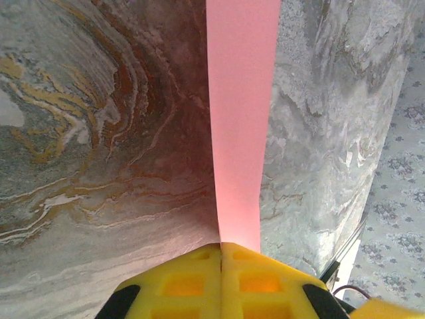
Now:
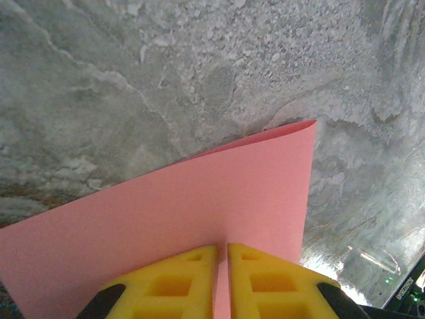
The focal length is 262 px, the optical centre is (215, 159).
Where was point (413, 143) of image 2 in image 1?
[328, 146]
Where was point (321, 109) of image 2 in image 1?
[278, 80]
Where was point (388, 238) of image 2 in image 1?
[308, 225]
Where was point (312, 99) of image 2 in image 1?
[274, 69]
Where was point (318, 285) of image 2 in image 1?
on the gripper
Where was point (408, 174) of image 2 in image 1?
[325, 171]
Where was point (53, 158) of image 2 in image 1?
[145, 22]
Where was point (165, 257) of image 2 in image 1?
moved
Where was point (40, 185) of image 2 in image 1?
[134, 35]
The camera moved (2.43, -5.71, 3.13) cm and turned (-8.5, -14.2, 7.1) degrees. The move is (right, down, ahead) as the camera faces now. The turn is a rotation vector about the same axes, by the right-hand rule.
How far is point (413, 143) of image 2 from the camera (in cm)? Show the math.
Match in image 1: (328, 146)
Lens distortion: small
With the camera's turn undone = (328, 146) rotated by (8.5, 14.2, -7.1) degrees = (415, 80)
Shift in y = 80 - 143 = -63 px
Pixels from centre = 80 - 159 = -79 px
Depth = (focal length * move down - pixels from centre * move ahead) / shift = (262 * (-5.71) - (-79) * 3.13) / (-63) = (-1496.02 - (-247.27)) / (-63) = -1248.75 / (-63) = 19.8 cm
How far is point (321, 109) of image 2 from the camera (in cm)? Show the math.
Match in image 1: (278, 80)
Lens distortion: small
With the camera's turn undone = (278, 80) rotated by (8.5, 14.2, -7.1) degrees = (344, 12)
Shift in y = 12 - 109 = -97 px
Pixels from centre = 12 - 159 = -147 px
Depth = (focal length * move down - pixels from centre * move ahead) / shift = (262 * (-5.71) - (-147) * 3.13) / (-97) = (-1496.02 - (-460.11)) / (-97) = -1035.91 / (-97) = 10.7 cm
